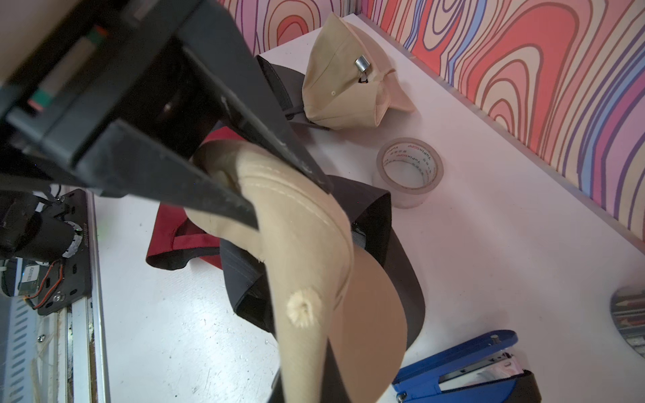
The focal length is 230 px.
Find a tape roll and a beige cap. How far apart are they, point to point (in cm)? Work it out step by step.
Tape roll: at (408, 174), depth ≈ 39.4 cm
Beige cap: at (343, 102), depth ≈ 35.8 cm
Difference in the image plane ≈ 15.6 cm
Depth difference = 39.4 - 35.8 = 3.6 cm
Distance = sqrt(difference in the image plane^2 + depth difference^2) = sqrt(15.6^2 + 3.6^2) = 16.0 cm
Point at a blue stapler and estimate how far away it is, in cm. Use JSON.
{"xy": [428, 381], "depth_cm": 25.0}
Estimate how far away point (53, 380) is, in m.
0.299
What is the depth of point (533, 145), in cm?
40.9
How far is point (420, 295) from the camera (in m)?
0.282
